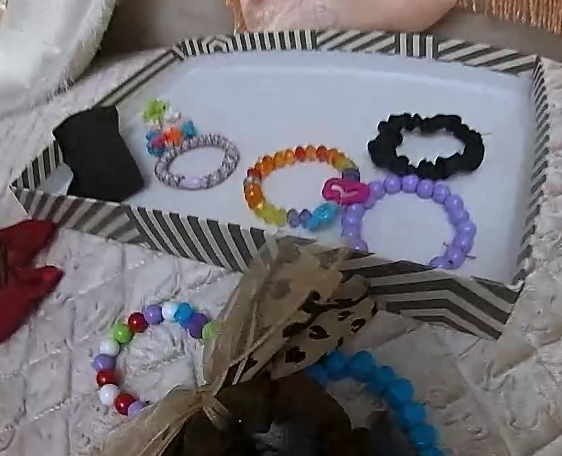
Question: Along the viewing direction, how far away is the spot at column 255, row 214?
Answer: The z-distance from the camera to the spot at column 255, row 214 is 22.9 cm.

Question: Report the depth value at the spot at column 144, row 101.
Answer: Relative to the camera, the spot at column 144, row 101 sits at a depth of 38.0 cm.

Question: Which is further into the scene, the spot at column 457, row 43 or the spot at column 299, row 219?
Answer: In this photo, of the spot at column 457, row 43 and the spot at column 299, row 219, the more distant one is the spot at column 457, row 43.

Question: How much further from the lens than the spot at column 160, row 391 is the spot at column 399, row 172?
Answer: Depth-wise, the spot at column 399, row 172 exceeds the spot at column 160, row 391 by 5.5 cm.

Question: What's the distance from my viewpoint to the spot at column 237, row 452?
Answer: Looking through the camera, the spot at column 237, row 452 is about 11.5 cm away.

